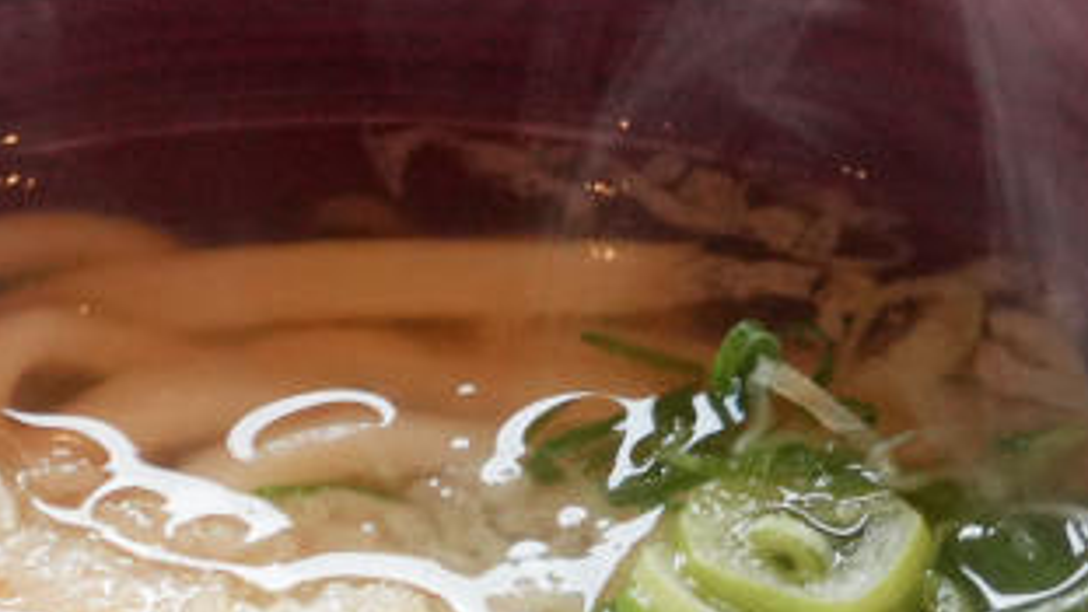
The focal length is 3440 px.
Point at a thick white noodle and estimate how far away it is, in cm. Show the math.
Pixel: (390, 285)
Edge pixels: (40, 292), (697, 278)
Size in pixels = √((697 − 40)² + (292 − 278)²) = 657 px
Actual size ≈ 5.4 cm
Depth = focal length × actual size / size in pixels = 3440 × 5.4 / 657 = 28.3 cm
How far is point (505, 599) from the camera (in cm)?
26.2
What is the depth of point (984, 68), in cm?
26.3
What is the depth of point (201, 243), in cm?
29.0
